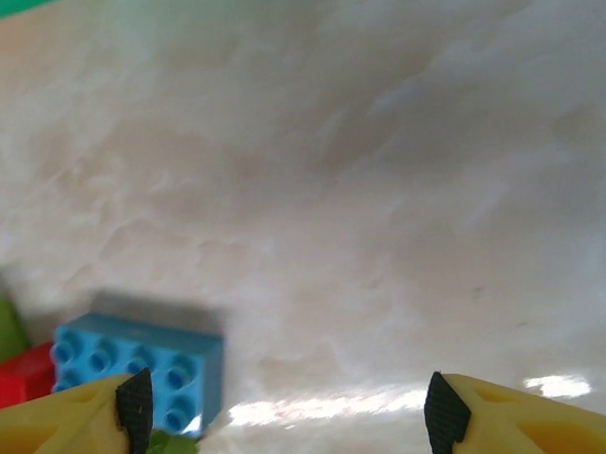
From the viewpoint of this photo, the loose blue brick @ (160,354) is 156 mm away.
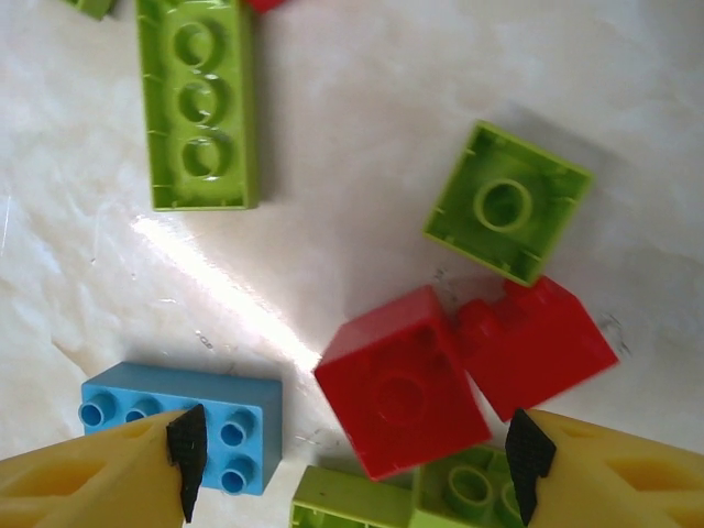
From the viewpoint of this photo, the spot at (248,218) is 143 mm away.
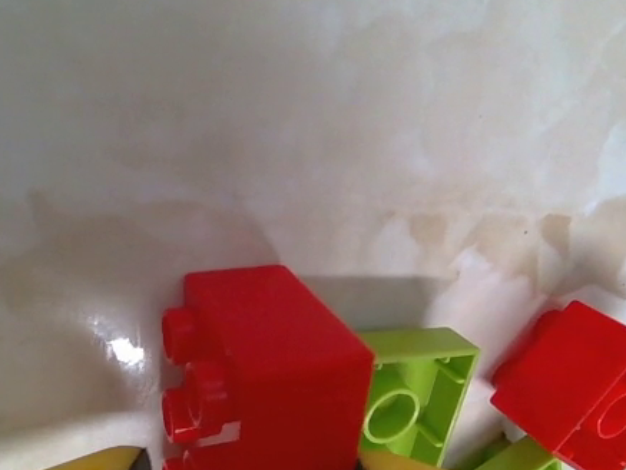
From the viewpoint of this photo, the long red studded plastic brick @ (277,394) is 72 mm away.
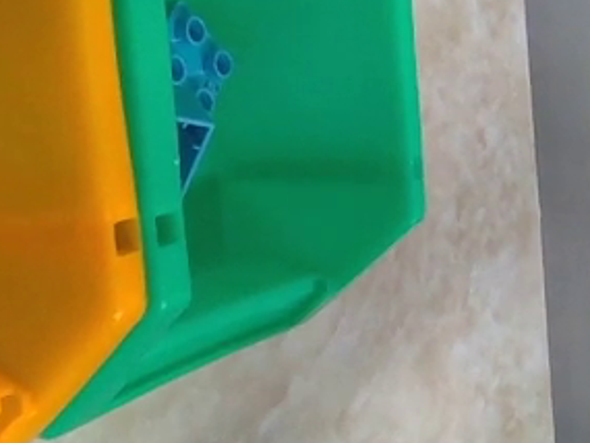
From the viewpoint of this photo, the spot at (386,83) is 256 mm away.
